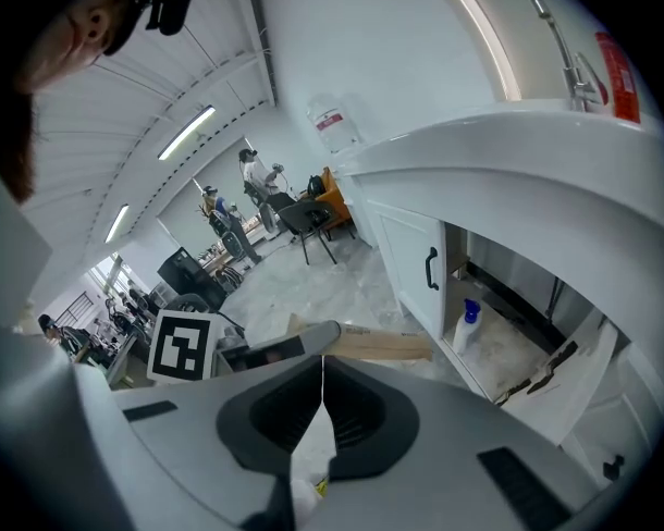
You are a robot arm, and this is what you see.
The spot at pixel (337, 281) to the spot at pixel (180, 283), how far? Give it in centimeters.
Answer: 229.7 centimeters
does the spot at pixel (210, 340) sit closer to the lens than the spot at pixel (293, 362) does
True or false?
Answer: false
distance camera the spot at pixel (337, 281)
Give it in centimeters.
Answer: 138.5 centimeters
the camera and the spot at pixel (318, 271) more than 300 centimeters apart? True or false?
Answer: false
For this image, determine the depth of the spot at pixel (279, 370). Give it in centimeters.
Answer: 7.6 centimeters
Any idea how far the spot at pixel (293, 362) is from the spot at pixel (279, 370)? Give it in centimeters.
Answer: 1.2 centimeters
